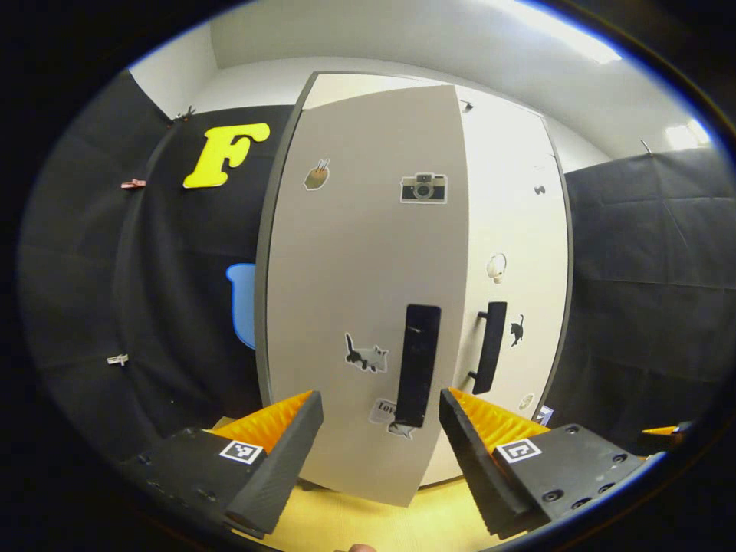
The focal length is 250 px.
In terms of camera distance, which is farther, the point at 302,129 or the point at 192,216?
the point at 192,216

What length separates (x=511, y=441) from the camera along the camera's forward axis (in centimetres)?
7.0

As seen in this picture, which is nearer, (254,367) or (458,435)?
(458,435)

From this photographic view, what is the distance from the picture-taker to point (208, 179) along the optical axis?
2.122 ft

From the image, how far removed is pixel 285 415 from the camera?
0.361ft

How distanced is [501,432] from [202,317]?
79.1 centimetres

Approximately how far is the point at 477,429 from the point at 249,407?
808mm

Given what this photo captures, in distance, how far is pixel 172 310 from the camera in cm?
60.8

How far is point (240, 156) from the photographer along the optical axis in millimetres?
660

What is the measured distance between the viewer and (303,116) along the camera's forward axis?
32.4 cm

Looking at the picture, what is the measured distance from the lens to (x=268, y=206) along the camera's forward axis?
1.064ft

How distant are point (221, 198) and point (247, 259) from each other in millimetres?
258

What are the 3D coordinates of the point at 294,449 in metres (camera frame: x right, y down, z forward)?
(-0.037, 0.096, 0.087)

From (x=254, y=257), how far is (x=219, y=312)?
22.0 cm

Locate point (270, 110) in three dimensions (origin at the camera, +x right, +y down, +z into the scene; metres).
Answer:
(-0.385, -0.722, 0.675)

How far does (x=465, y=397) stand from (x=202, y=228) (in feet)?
2.68

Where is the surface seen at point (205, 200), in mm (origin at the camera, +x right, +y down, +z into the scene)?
(-540, -282, 642)

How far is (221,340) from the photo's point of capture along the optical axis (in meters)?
0.62

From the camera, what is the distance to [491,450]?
0.07m

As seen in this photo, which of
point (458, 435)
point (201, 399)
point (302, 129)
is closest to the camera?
point (458, 435)

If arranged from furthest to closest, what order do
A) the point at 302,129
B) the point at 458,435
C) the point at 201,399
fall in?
1. the point at 201,399
2. the point at 302,129
3. the point at 458,435

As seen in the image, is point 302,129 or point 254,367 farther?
point 254,367

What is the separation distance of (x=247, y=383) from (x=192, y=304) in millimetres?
326
